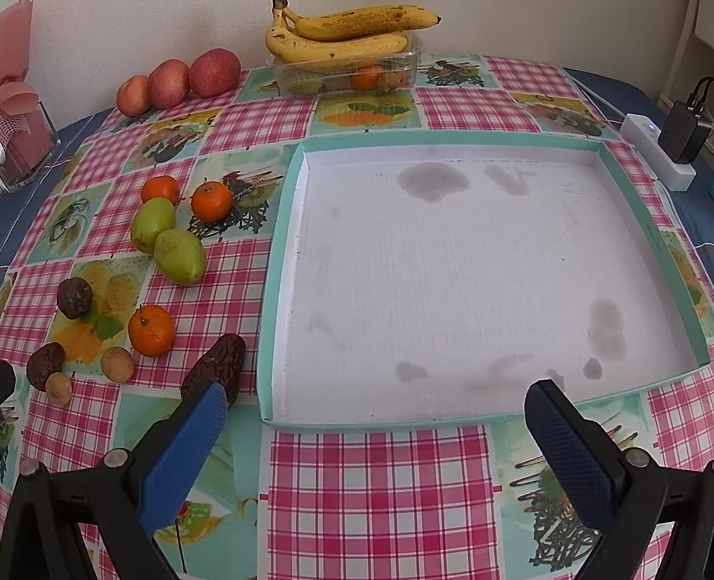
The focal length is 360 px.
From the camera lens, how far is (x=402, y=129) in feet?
1.05

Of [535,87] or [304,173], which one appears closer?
[304,173]

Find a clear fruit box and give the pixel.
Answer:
[337, 78]

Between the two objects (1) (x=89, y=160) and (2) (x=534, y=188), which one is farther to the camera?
(1) (x=89, y=160)

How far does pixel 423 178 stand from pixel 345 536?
268 mm

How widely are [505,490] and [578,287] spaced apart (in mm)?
148

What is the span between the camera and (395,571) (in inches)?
5.57

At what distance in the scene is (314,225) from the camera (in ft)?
0.88

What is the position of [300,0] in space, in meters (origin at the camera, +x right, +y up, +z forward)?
(-0.090, 0.425, 0.391)

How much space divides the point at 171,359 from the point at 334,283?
128 mm

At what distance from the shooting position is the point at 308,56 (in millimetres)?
335

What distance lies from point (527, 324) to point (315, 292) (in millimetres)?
142

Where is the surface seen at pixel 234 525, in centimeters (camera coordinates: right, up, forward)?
(-7.1, -13.3, 16.0)

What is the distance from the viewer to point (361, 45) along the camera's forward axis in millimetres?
336

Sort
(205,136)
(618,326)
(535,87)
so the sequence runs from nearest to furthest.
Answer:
(618,326), (205,136), (535,87)

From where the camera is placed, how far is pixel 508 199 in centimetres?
26.7

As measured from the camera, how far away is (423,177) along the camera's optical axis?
287mm

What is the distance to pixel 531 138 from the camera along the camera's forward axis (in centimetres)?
27.2
